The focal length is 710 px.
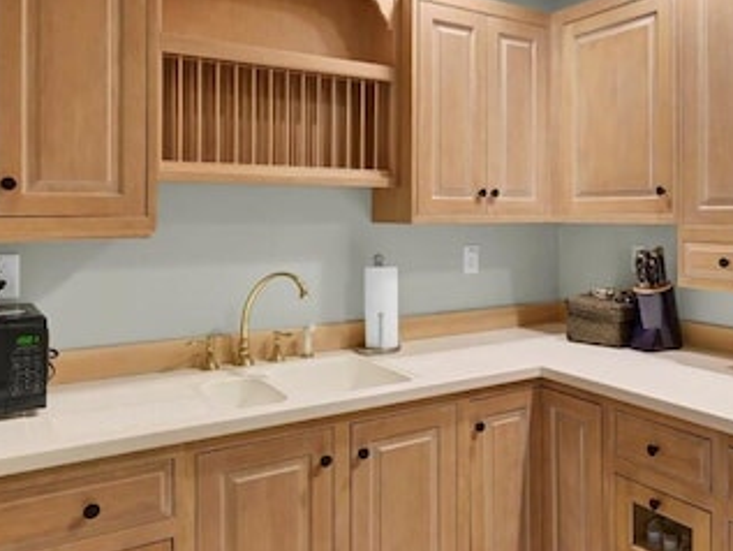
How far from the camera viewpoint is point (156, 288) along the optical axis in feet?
7.87

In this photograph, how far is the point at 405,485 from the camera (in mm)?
2129

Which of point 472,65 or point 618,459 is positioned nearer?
point 618,459

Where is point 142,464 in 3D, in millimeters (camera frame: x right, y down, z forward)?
(-491, 423, 1816)

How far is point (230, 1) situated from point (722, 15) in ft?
5.15

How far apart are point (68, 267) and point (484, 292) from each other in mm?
1513

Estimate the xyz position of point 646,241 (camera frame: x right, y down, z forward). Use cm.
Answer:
(110, -13, 266)

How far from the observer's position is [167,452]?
1.84 meters

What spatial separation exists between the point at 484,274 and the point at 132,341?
4.41ft

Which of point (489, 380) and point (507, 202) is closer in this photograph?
point (489, 380)

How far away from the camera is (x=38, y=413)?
200cm

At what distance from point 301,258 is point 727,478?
155 centimetres

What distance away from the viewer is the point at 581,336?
2610 mm

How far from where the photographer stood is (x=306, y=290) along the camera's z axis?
258cm

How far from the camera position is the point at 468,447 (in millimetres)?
2199

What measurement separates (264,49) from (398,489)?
1.38 metres

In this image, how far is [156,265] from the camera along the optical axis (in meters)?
2.40

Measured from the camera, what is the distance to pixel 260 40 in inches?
96.6

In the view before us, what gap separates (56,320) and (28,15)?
85 cm

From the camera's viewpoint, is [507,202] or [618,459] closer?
[618,459]

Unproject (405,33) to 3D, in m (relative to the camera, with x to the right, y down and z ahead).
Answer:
(0.14, -0.84, 2.43)
